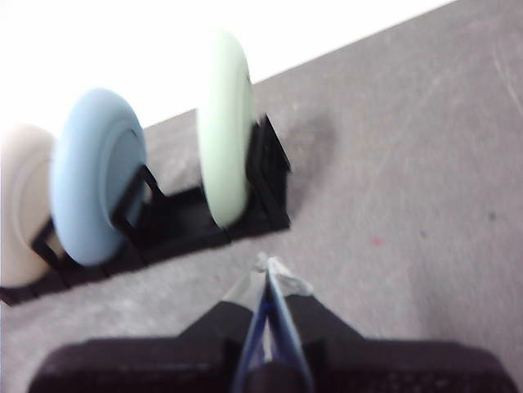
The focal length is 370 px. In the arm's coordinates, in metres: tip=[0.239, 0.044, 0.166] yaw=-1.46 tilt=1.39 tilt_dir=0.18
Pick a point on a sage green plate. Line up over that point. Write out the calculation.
Sage green plate: pixel (224, 124)
Spot straight below the gripper: below the picture
Offset right in the picture ≈ -0.040 m
Offset up in the picture ≈ 0.188 m
Picture right, in the arm's axes = (cos(yaw), sin(yaw)) = (cos(-1.46), sin(-1.46)) = (0.111, -0.994)
Picture up, in the arm's axes = (-sin(yaw), cos(yaw)) = (0.994, 0.111)
Move = offset right × picture right + offset up × picture up = -0.040 × (0.111, -0.994) + 0.188 × (0.994, 0.111) = (0.182, 0.061) m
Goal = tip + move = (0.239, 0.044) + (0.182, 0.061) = (0.421, 0.105) m
Distance to move = √(0.182² + 0.061²) = 0.192 m
Lined up to begin with (within 0.02 m)? 0.192 ≥ 0.02, so no
